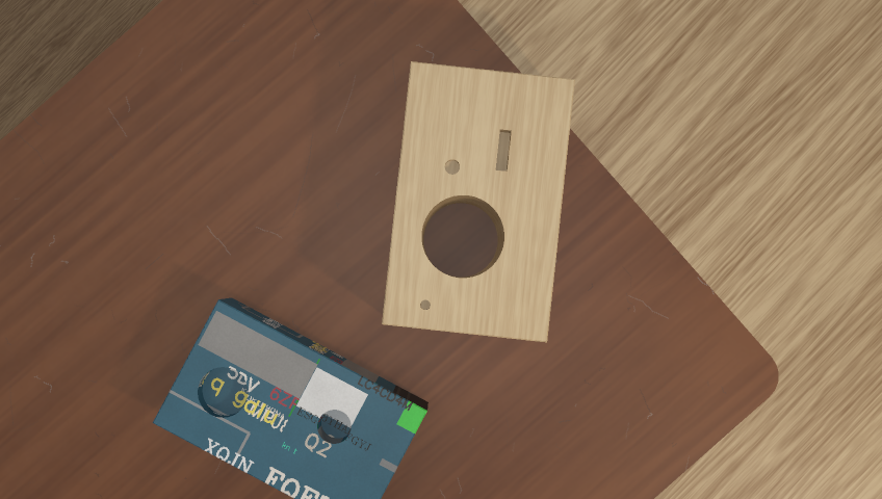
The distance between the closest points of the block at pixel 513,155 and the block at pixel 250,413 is 2.4 centimeters.
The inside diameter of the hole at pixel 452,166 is 0.6 centimeters.
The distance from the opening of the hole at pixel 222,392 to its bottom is 0.7 centimeters.
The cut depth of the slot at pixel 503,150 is 0.6 centimeters.
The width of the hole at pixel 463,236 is 3.3 centimeters.
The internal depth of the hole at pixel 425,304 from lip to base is 0.3 centimeters.
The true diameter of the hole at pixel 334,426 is 1.4 centimeters.
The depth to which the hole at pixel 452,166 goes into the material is 0.4 centimeters.
